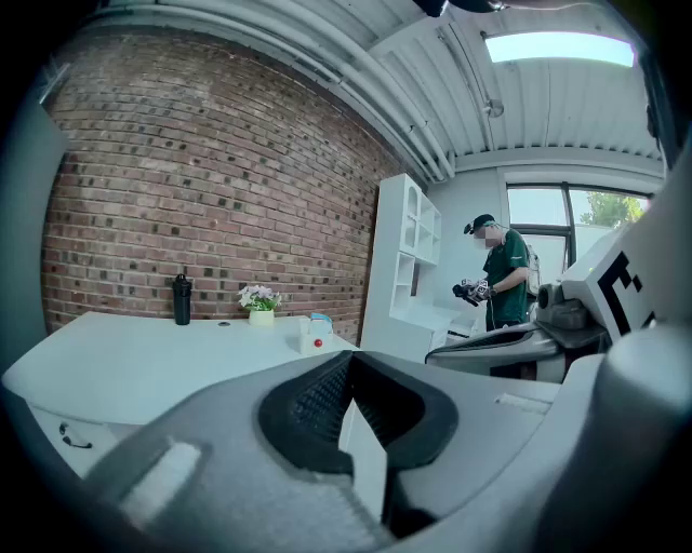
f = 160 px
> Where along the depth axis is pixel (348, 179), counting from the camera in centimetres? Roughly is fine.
I'd say 115 centimeters.
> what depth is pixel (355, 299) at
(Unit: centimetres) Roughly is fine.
The depth is 133 centimeters.
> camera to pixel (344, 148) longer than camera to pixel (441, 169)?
No
